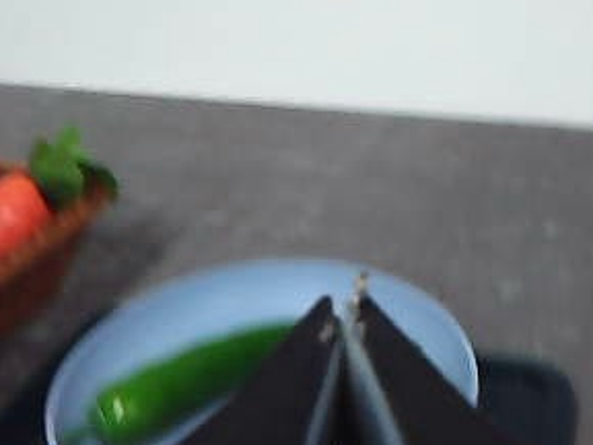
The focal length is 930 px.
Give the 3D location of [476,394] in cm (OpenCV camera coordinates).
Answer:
(9.0, 8.5, 46.6)

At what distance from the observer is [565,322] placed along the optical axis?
519 millimetres

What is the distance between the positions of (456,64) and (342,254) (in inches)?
10.09

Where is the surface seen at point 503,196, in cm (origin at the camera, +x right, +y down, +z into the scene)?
(14.8, -1.8, 65.7)

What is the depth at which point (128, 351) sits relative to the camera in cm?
48.5

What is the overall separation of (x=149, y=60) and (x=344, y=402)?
31.16 inches

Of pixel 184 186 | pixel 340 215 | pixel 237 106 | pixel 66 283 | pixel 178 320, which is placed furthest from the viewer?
pixel 237 106

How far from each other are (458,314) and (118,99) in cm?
47.5

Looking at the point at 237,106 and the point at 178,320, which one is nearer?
the point at 178,320

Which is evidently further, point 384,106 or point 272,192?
point 384,106

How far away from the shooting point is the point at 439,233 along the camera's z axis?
24.29 inches

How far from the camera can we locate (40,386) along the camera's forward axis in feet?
1.617

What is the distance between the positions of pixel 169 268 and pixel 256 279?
3.81 inches

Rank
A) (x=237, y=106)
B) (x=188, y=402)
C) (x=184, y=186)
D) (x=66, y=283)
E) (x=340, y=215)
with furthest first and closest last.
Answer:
(x=237, y=106) > (x=184, y=186) > (x=340, y=215) > (x=66, y=283) > (x=188, y=402)

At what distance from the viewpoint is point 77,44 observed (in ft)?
2.932

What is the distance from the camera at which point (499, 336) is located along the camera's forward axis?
512 mm

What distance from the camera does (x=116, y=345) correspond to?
1.589 feet

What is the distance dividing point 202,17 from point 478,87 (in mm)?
257

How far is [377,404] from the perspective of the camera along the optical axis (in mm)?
100

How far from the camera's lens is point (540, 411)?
1.479 feet

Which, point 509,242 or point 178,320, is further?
point 509,242

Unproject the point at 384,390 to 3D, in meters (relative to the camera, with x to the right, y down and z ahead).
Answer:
(0.009, 0.018, 0.102)
